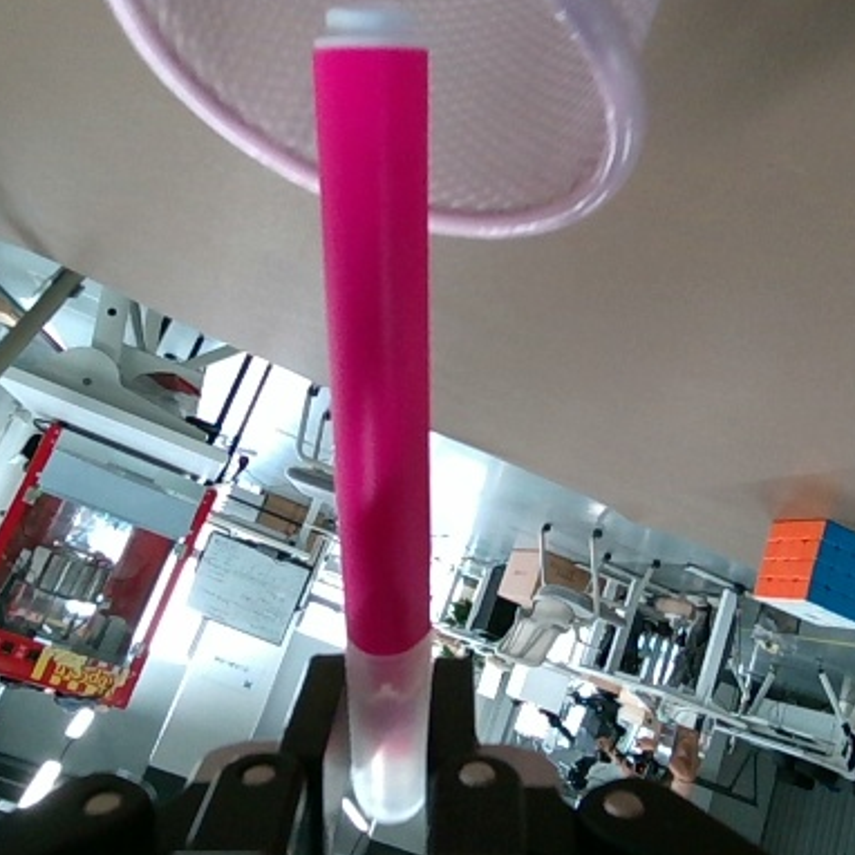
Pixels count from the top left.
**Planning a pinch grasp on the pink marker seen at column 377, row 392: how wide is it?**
about 14 mm

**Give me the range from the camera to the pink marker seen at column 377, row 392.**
about 123 mm

